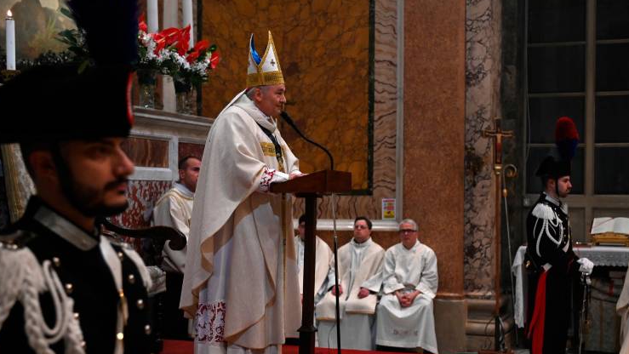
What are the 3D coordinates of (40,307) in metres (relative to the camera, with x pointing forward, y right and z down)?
(3.54, -0.56, 0.27)

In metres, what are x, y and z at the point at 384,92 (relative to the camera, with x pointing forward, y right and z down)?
(18.58, 0.75, -0.91)

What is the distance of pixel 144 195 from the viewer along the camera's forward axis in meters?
12.6

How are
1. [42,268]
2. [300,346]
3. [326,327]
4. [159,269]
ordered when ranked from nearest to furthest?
1. [42,268]
2. [300,346]
3. [159,269]
4. [326,327]

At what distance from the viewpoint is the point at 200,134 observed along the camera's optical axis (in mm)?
13914

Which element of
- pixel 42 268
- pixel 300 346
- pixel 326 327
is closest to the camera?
pixel 42 268

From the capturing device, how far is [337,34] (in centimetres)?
1891

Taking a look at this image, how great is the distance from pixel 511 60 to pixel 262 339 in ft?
35.5

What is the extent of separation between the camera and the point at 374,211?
61.4 ft

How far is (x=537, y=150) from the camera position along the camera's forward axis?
66.2ft

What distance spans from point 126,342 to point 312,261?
4878mm

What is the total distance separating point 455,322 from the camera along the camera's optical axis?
57.6ft

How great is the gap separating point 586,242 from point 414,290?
3133 millimetres

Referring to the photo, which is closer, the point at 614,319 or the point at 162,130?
the point at 162,130

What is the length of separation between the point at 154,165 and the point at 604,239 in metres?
6.71

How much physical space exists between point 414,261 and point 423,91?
1.94 metres

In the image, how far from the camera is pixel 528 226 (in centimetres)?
1419

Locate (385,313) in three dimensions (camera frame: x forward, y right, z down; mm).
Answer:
(16735, 689, 1317)

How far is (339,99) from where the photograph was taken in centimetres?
1888

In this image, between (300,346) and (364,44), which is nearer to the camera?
(300,346)

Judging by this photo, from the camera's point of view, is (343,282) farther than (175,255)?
Yes

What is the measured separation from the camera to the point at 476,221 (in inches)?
706

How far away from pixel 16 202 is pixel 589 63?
1131 centimetres
